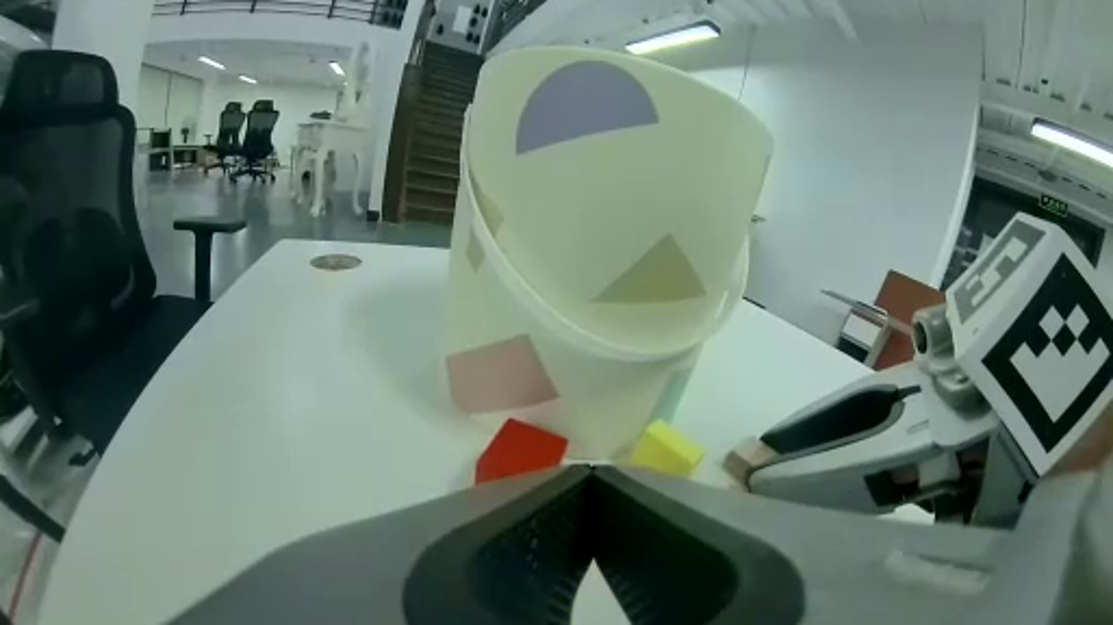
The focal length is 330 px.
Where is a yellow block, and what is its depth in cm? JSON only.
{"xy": [667, 443], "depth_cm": 14.9}
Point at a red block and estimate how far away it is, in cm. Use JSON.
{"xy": [519, 448], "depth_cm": 12.8}
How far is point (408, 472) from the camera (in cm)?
13.2
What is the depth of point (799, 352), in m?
0.419
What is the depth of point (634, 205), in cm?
11.6
